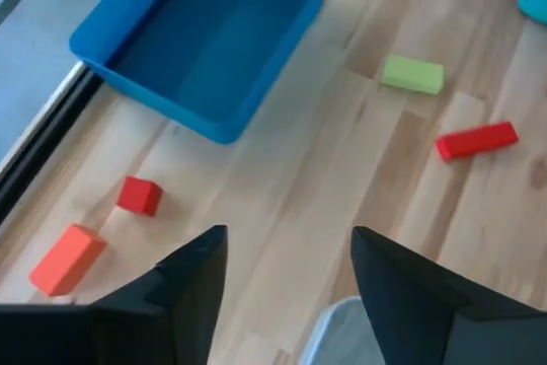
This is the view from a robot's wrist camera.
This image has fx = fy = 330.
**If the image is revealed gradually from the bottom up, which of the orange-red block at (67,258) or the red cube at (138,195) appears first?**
the orange-red block

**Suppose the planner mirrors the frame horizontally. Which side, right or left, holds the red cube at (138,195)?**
right

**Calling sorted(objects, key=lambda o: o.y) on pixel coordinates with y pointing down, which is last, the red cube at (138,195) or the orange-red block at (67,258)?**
the orange-red block

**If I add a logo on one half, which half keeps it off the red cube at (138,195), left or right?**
right

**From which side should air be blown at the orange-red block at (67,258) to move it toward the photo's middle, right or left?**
left

